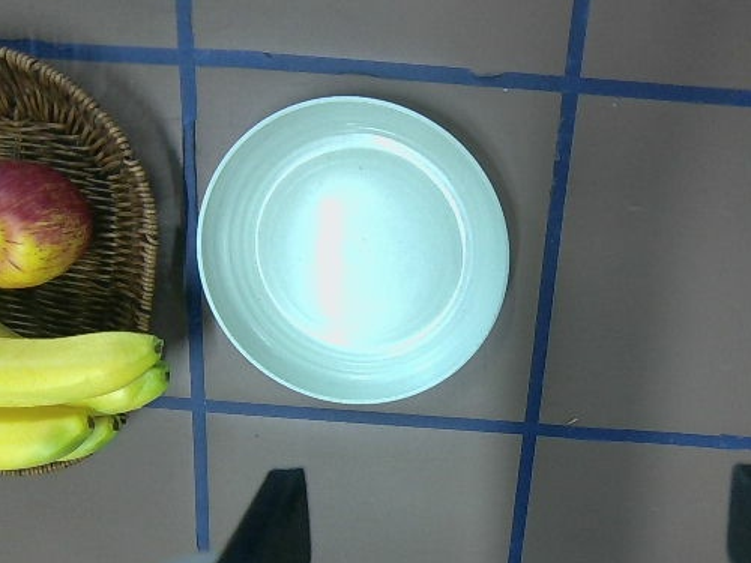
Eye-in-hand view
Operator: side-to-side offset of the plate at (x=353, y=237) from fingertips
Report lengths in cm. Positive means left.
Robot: 9.3
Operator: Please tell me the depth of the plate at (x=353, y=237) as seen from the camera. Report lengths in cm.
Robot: 45.8
